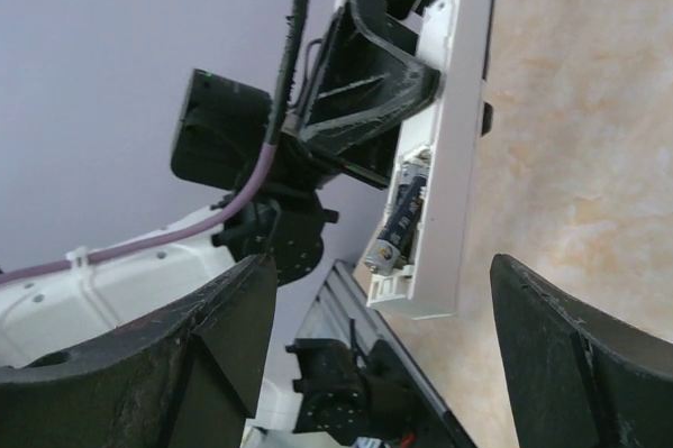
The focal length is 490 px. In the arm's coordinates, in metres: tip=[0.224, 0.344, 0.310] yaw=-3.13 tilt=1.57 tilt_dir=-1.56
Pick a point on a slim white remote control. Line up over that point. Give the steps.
Slim white remote control: pixel (451, 138)
Going straight down, the gripper lands at: (430, 285)
Offset right in the image ≈ 0.017 m
Offset up in the image ≈ 0.055 m
Image right, in the arm's axes = (cos(yaw), sin(yaw)) = (cos(-3.13), sin(-3.13)) = (-1.000, -0.012)
Image up, in the arm's axes = (-sin(yaw), cos(yaw)) = (0.012, -1.000)
Move = offset right * image right + offset up * image up = 0.017 * (-1.000, -0.012) + 0.055 * (0.012, -1.000) = (-0.016, -0.055) m
New position = tip + move = (0.224, 0.344) + (-0.016, -0.055) = (0.208, 0.289) m
Length of the move = sqrt((-0.016)^2 + (-0.055)^2) = 0.057 m
Lined up already (within 0.02 m)? 0.057 >= 0.02, so no
